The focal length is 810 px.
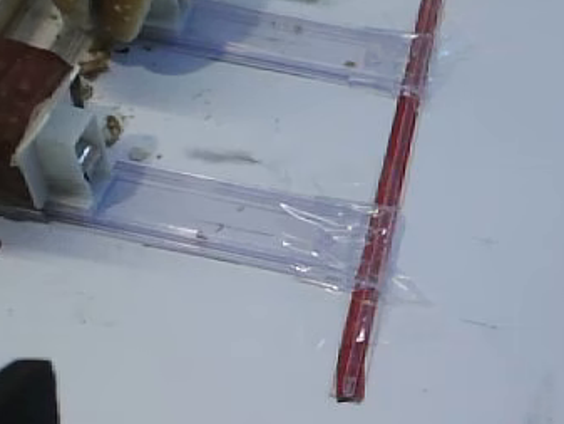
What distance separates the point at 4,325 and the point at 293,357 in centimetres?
10.9

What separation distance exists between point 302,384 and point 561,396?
9.6 cm

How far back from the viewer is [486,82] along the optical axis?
38.9cm

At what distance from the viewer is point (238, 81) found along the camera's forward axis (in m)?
0.39

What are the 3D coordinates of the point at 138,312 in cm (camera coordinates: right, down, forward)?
(-5.5, 3.9, 32.0)

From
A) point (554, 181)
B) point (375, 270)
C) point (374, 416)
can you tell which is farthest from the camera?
point (554, 181)

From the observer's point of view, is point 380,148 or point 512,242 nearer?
point 512,242

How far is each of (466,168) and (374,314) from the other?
85 mm

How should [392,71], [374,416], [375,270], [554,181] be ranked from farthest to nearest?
1. [392,71]
2. [554,181]
3. [375,270]
4. [374,416]

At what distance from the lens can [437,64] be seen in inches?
15.56

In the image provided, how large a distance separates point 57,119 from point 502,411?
19.6cm

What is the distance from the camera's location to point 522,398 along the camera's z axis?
0.979 feet

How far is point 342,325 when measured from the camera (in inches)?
12.43

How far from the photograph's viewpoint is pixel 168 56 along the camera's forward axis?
1.307 feet

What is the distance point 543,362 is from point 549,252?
0.05 m

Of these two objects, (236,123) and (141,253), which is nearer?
(141,253)

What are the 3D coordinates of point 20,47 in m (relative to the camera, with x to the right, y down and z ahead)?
(-0.100, -0.063, 0.324)

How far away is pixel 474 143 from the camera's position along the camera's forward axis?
0.37 meters

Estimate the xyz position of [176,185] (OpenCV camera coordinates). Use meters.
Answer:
(-0.045, -0.012, 0.354)

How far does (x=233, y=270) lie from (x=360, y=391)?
0.07 m

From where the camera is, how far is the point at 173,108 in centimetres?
37.9

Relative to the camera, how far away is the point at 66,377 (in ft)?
1.00
